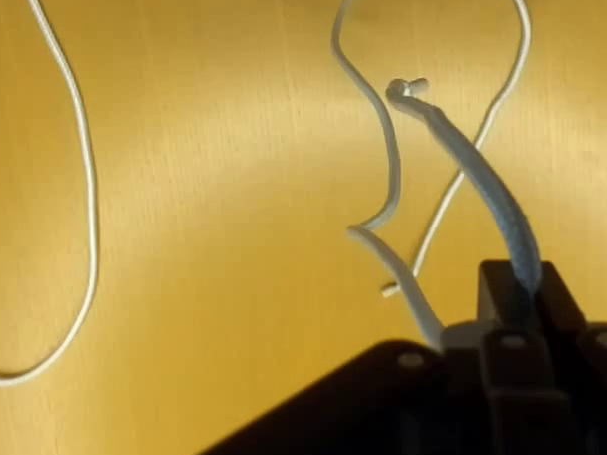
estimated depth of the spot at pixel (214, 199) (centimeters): 61.4
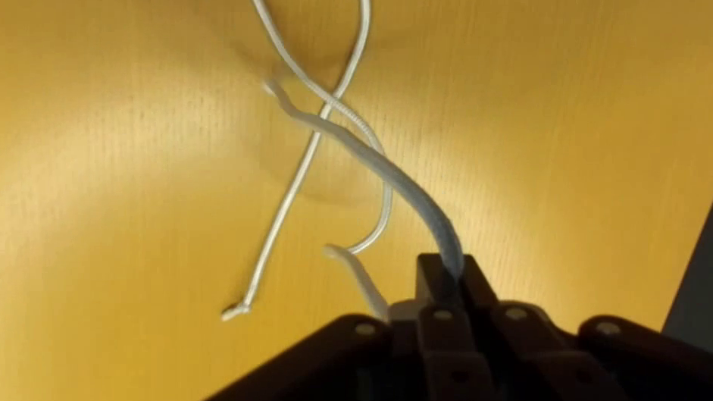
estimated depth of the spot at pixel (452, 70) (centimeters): 40.4
